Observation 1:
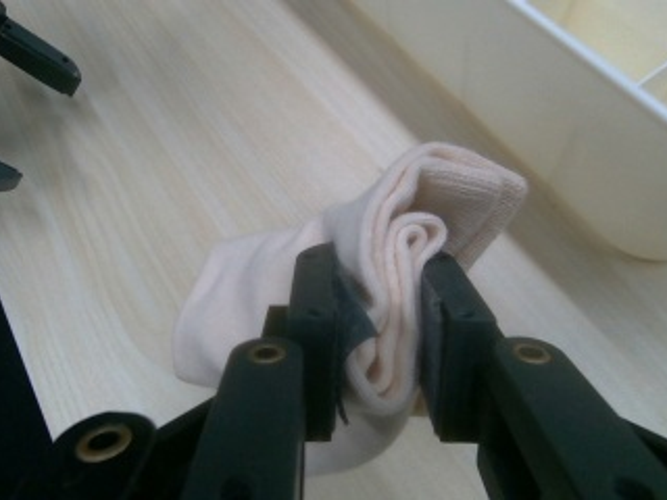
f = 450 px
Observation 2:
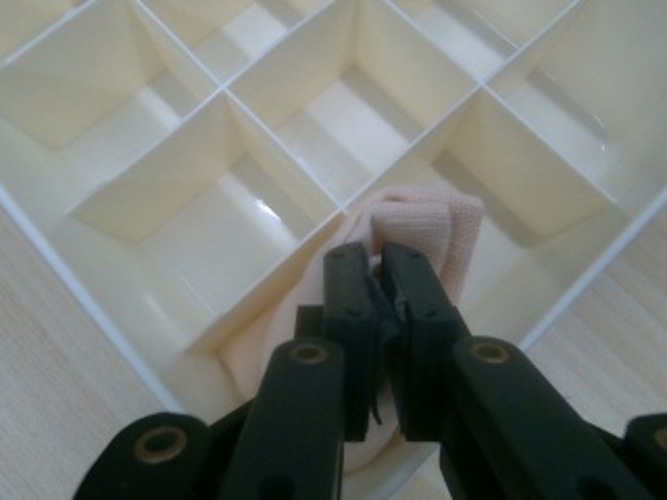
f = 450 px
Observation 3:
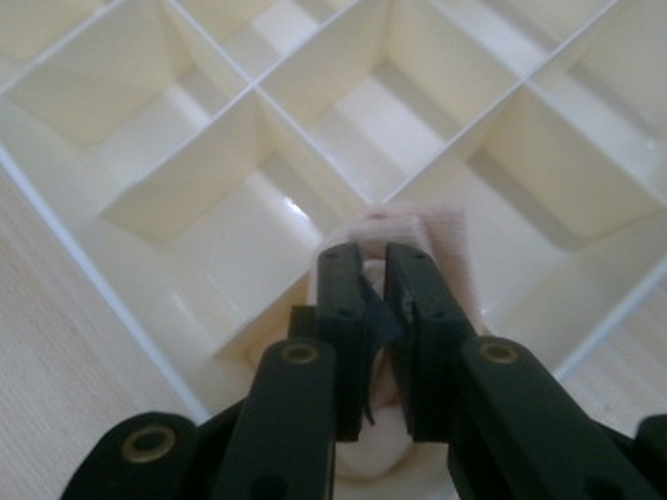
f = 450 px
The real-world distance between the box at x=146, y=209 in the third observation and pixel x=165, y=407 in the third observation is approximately 7.6cm.
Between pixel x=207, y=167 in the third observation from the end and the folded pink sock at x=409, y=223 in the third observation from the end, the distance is 16.7cm.
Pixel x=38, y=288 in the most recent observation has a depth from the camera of 18.4cm.
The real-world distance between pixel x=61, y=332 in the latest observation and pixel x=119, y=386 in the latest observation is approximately 3.4cm.
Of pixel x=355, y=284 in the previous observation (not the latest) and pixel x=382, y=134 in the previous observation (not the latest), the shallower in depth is pixel x=355, y=284 in the previous observation (not the latest).
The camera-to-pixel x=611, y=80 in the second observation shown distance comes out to 18.1cm.
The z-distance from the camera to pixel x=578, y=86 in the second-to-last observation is 19.4cm.
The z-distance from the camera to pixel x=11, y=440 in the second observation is 17.0cm.
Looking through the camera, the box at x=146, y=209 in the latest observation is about 15.5cm away.
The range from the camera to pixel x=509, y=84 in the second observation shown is 18.2cm.
